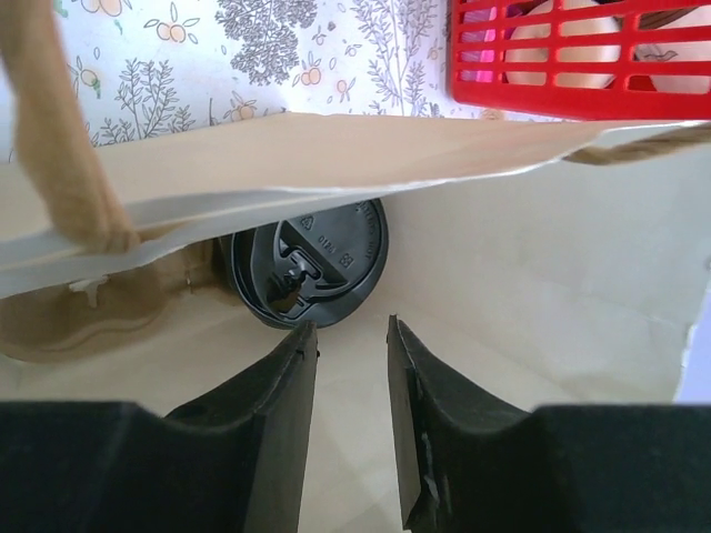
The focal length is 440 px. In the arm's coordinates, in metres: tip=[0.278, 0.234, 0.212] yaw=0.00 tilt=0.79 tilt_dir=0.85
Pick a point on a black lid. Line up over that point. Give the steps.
Black lid: pixel (309, 267)
Where the gripper would land: (268, 273)
Gap right in the image ≈ 0.022 m
Gap up in the image ≈ 0.000 m
Image right, in the arm's axes = (cos(yaw), sin(yaw)) = (cos(0.00), sin(0.00)) = (1.000, 0.000)
Image up, in the arm's axes = (-sin(yaw), cos(yaw)) = (0.000, 1.000)
Move = gap right · image right + gap up · image up = 0.022 · (1.000, 0.000) + 0.000 · (0.000, 1.000) = (0.022, 0.000) m
Goal = tip + move = (0.278, 0.234) + (0.022, 0.000) = (0.300, 0.234) m
Length of the move = √(0.022² + 0.000²) = 0.022 m
Lined up before the move (within 0.02 m)? 0.022 ≥ 0.02, so no
